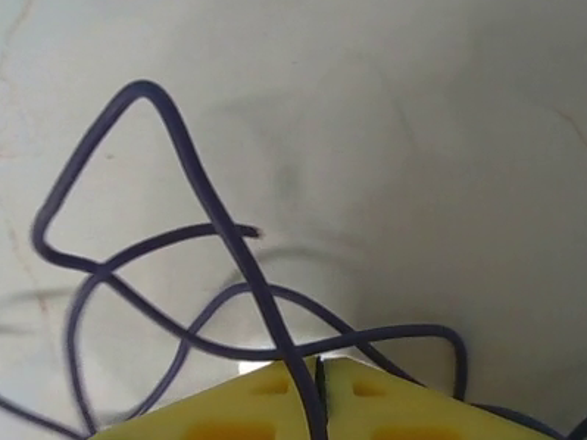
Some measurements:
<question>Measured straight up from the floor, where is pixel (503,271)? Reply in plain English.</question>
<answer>Its height is 0.0 centimeters.</answer>
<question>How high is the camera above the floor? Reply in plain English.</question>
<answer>The camera is at 8.5 centimeters.</answer>
